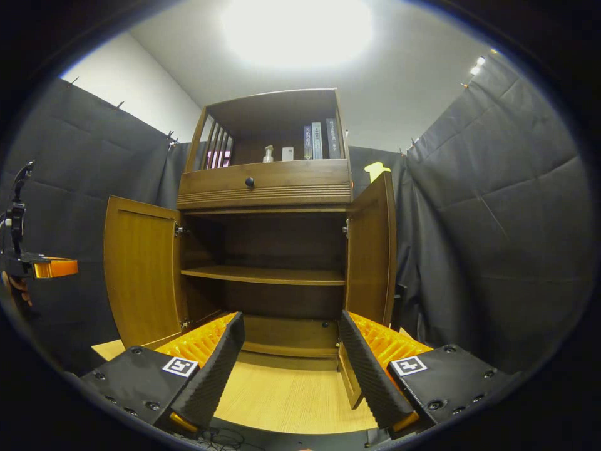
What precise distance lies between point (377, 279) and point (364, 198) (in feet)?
0.58

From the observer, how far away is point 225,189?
582mm

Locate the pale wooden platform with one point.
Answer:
(284, 401)

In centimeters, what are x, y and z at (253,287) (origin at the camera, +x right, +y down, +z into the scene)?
(-21.5, 32.0, 86.9)

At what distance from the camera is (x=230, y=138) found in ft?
3.23

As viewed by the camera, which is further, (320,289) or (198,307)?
(320,289)

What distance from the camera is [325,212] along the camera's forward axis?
54.6 cm

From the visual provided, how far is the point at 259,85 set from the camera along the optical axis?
154.4cm

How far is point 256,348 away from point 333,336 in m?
0.30

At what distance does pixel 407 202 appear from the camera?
4.145 ft

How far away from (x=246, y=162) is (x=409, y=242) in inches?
44.24

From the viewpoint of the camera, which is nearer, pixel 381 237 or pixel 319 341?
pixel 381 237

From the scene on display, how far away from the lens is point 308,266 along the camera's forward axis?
2.772 feet

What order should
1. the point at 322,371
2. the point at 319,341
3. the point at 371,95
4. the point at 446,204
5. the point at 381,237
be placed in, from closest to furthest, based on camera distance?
the point at 381,237 < the point at 322,371 < the point at 319,341 < the point at 446,204 < the point at 371,95

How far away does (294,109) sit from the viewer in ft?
2.59

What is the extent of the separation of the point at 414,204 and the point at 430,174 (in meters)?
0.27

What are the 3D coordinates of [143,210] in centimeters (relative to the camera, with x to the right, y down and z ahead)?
(-43.3, -5.0, 43.7)

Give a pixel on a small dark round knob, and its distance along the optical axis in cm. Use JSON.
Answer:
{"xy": [249, 181], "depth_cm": 56.3}

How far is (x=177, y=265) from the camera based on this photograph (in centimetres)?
56.6
